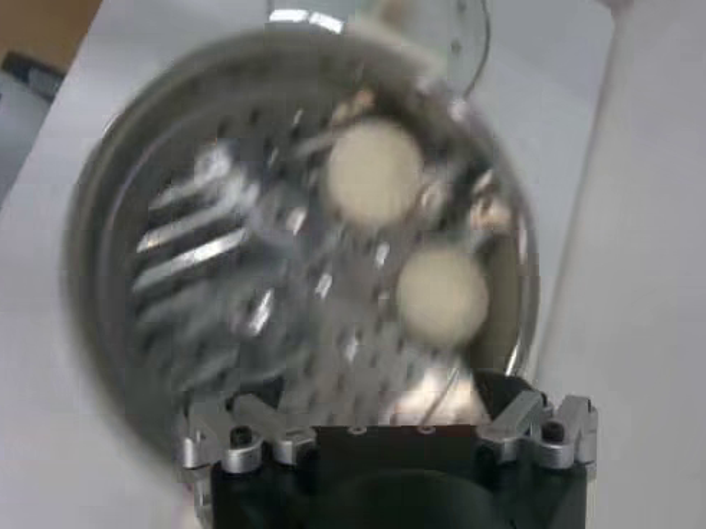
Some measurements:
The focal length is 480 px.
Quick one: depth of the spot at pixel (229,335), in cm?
33.2
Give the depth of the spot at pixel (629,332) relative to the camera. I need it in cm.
49.7
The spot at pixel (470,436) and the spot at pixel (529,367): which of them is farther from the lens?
spot at pixel (529,367)
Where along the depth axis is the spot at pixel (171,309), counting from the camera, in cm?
32.4
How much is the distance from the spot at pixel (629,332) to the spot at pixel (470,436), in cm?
42.5
